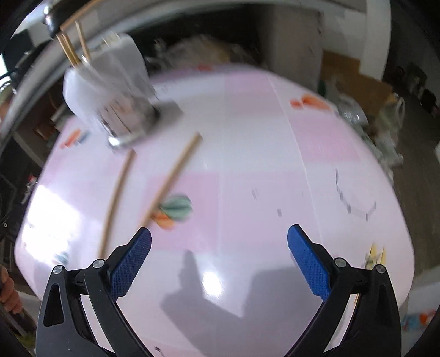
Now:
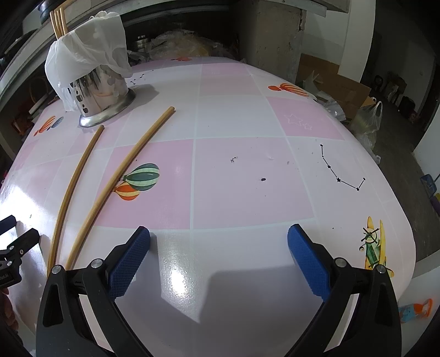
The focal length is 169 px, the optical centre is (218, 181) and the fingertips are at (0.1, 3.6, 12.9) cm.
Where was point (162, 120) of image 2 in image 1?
[190, 147]
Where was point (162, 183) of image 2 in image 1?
[194, 215]
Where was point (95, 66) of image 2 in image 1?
[116, 94]
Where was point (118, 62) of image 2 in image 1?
[140, 87]
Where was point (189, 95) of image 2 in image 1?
[213, 116]
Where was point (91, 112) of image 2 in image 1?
[118, 133]
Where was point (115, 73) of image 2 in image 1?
[138, 98]
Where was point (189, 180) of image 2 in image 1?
[217, 213]
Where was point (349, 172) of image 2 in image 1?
[360, 198]
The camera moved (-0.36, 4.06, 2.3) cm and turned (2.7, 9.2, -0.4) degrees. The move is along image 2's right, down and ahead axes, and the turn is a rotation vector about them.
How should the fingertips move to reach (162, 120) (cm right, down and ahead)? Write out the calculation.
In image 1: (190, 147)
Lens distortion: too large to triangulate
Depth ≈ 18.9 cm
Right of the camera ≈ -6.8 cm
Down from the camera ≈ -7.5 cm
Offset = (right, down, depth) - fingertips = (-6.8, -7.5, 18.9) - (0.1, 3.6, 12.9) = (-6.9, -11.1, 6.0) cm
Would closing now pinch that exact spot? no
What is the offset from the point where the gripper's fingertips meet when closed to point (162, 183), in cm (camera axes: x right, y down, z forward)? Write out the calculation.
In image 1: (194, 215)
Lens distortion: small
Without the rotation = (194, 215) rotated by (-2.7, -9.2, 0.4) degrees = (165, 225)
Shift in y = 225 - 183 = 42 px
Pixels from centre = 225 - 181 = 44 px
Depth = (focal length · move down - pixels from centre · move ahead) / shift = (169 · 4.06 - 44 · 2.3) / 42 = (686.14 - 101.2) / 42 = 584.94 / 42 = 13.9 cm
Right of the camera = (x - centre x) · depth / focal length = (162 - 218) · 13.9 / 169 = -4.6 cm
Down from the camera = (y - centre y) · depth / focal length = (183 - 181) · 13.9 / 169 = 0.2 cm
Offset = (right, down, depth) - fingertips = (-4.6, 0.2, 13.9) - (0.1, 3.6, 12.9) = (-4.7, -3.4, 1.0) cm
Would closing now pinch that exact spot? no
